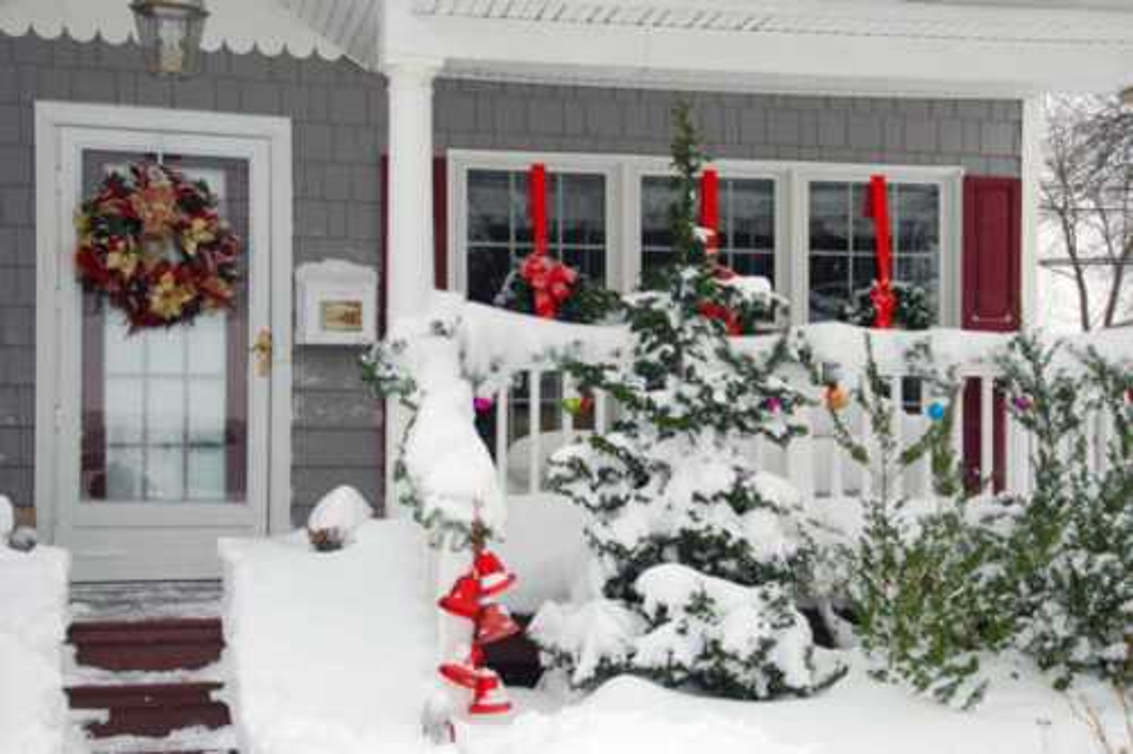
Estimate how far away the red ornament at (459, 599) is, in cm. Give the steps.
Endpoints: (469, 573), (470, 619)
True size: about 13.6 cm
Apparent size = sqrt((470 - 469)^2 + (619 - 573)^2) = 46 px
Focal length: about 1410 px
Distance from the camera = focal length * true size / apparent size = 1410 * 13.6 / 46 = 416.9 cm
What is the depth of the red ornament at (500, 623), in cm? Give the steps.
Endpoints: (475, 626), (519, 626)
True size: about 12.9 cm
Apparent size = 519 - 475 = 44 px
Distance from the camera = focal length * true size / apparent size = 1410 * 12.9 / 44 = 413.4 cm
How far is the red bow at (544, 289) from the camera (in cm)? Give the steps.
Endpoints: (518, 266), (571, 293)
True size: about 27.7 cm
Apparent size = sqrt((571 - 518)^2 + (293 - 266)^2) = 59 px
Distance from the camera = focal length * true size / apparent size = 1410 * 27.7 / 59 = 662.0 cm
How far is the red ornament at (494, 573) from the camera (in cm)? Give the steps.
Endpoints: (489, 549), (489, 597)
True size: about 14.0 cm
Apparent size = 597 - 549 = 48 px
Distance from the camera = focal length * true size / apparent size = 1410 * 14.0 / 48 = 411.2 cm
